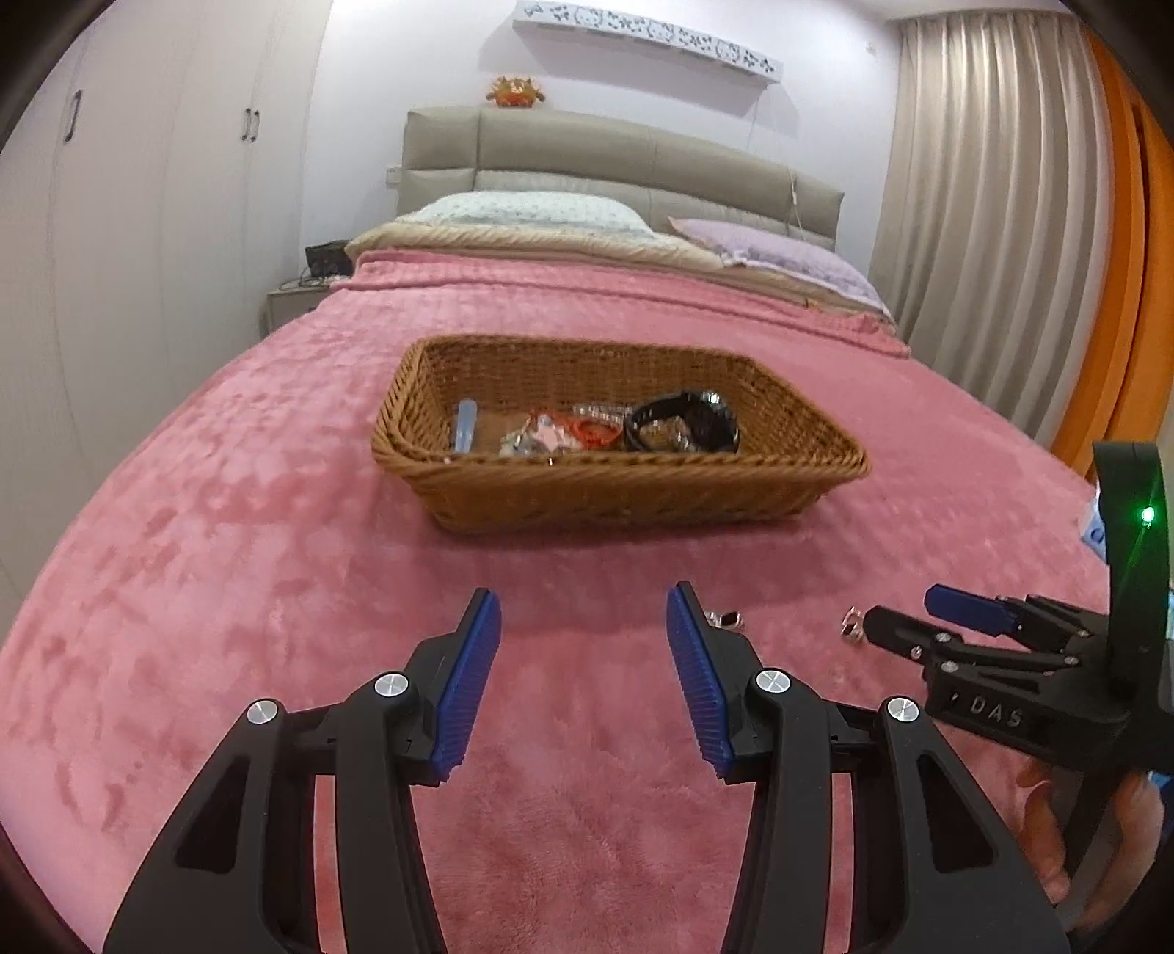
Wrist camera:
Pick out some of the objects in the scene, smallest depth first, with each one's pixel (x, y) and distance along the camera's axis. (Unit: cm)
1. silver ring: [852, 628]; 20.5 cm
2. black wristwatch: [712, 426]; 27.4 cm
3. red bracelet: [591, 434]; 29.5 cm
4. brown wicker basket: [791, 453]; 31.1 cm
5. white pillow: [541, 209]; 106.1 cm
6. purple pillow: [736, 244]; 115.1 cm
7. nightstand: [285, 304]; 131.0 cm
8. beige leather headboard: [660, 175]; 143.4 cm

